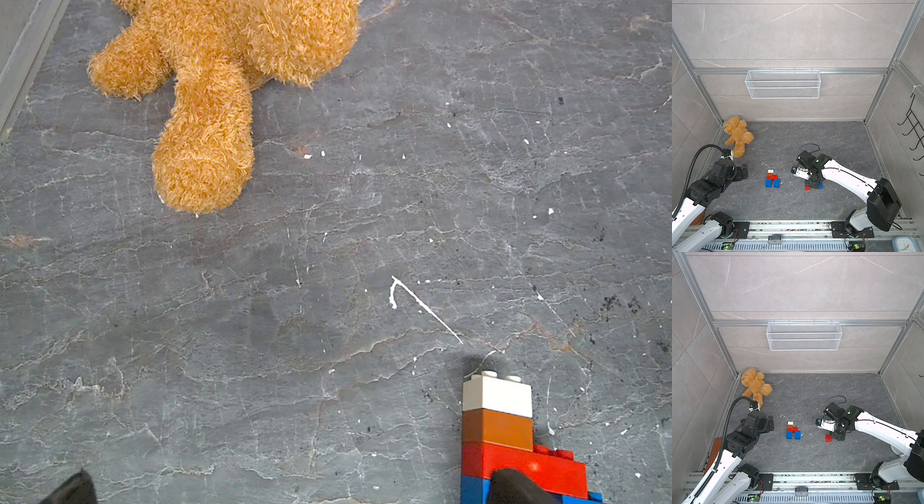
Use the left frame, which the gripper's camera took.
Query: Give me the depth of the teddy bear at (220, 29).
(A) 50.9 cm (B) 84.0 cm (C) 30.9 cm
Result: (C) 30.9 cm
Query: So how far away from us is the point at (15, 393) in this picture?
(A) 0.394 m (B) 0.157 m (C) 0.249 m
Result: (C) 0.249 m
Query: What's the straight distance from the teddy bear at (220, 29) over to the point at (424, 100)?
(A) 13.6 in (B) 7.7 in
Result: (B) 7.7 in
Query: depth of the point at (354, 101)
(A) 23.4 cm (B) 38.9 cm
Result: (B) 38.9 cm
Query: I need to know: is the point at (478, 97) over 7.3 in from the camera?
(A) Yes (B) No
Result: (A) Yes
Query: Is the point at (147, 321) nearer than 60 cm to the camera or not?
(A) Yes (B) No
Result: (A) Yes
